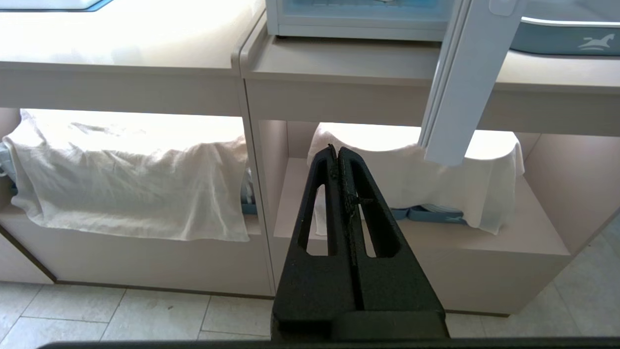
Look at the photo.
depth reading for point (141, 277) ... 113.9 cm
which nearer point (432, 149) or point (288, 204) ... point (432, 149)
Distance (point (432, 149), point (288, 204)) ... 68.4 cm
point (506, 153) camera distance ... 78.4 cm
straight-line distance point (57, 197) to point (296, 140) ... 74.4 cm
farther from viewpoint point (57, 197) vs point (189, 100) ... point (57, 197)
point (296, 140) depth value ... 108.5 cm
